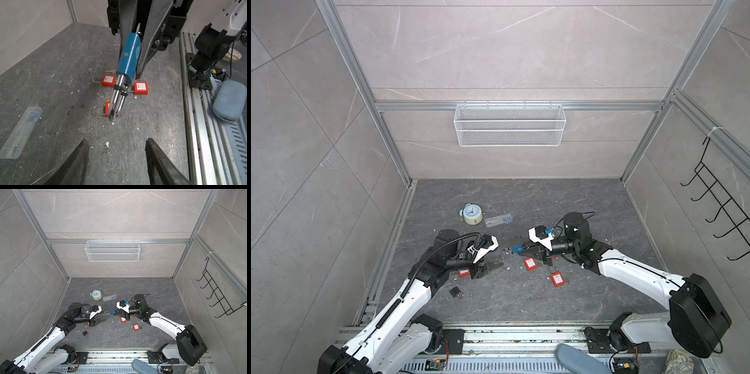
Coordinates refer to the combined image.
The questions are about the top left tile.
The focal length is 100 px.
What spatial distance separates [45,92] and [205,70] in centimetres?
59.1

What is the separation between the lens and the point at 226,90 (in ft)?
1.121

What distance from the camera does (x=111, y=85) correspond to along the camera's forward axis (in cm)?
36.7

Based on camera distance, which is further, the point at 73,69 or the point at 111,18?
the point at 73,69

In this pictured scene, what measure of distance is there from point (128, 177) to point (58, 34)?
0.744 meters

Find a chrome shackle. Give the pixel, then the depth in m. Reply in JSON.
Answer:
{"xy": [115, 102], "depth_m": 0.084}

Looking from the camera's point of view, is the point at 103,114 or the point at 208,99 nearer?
the point at 103,114

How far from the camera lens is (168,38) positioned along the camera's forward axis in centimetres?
15.0

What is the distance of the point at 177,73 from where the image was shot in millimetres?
428

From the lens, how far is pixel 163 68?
44.6 cm

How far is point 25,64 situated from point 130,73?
57.1 cm

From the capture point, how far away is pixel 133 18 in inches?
4.34

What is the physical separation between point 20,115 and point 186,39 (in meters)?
0.802

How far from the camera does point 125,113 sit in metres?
0.320

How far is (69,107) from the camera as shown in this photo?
0.325m

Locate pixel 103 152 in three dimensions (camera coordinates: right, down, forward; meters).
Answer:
(-0.050, 0.138, 0.259)

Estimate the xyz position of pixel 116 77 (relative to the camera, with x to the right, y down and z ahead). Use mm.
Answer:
(-6, -12, 85)

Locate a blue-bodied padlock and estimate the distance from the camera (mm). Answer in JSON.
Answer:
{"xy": [129, 54], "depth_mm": 84}
